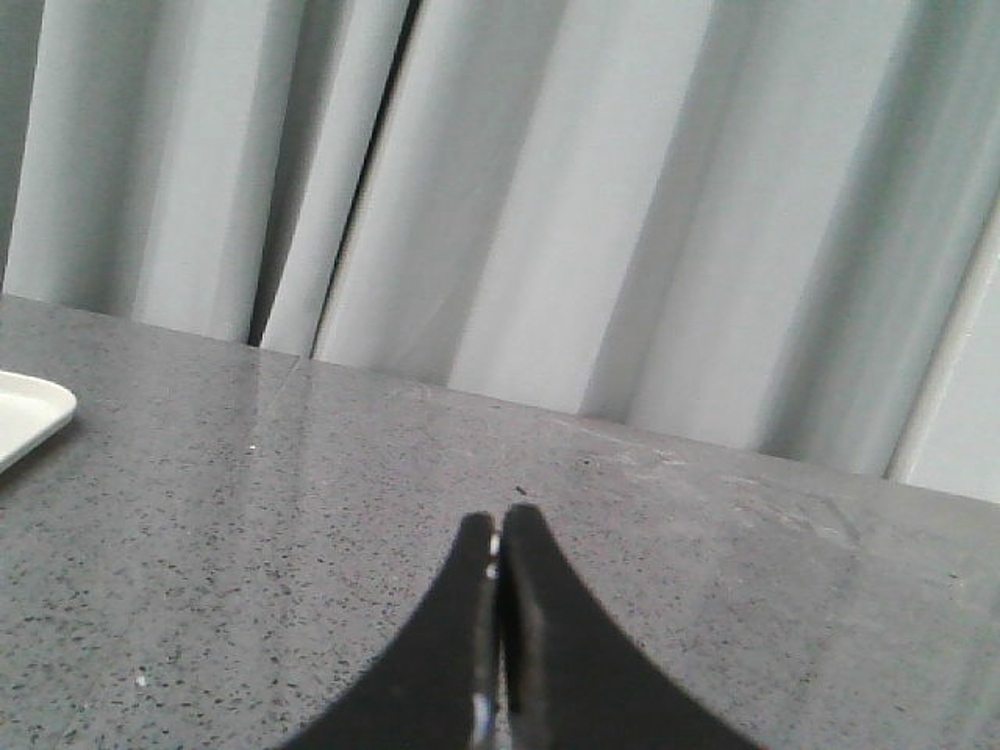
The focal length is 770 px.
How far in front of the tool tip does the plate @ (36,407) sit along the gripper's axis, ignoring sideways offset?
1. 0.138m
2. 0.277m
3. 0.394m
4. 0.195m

2

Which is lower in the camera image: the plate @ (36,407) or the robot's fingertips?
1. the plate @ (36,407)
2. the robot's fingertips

2

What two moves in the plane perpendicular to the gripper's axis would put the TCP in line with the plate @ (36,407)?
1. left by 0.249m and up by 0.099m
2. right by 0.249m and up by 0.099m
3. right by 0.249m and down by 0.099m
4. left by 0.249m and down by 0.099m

4

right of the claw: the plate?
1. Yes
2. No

2

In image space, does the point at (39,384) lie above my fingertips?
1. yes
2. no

1

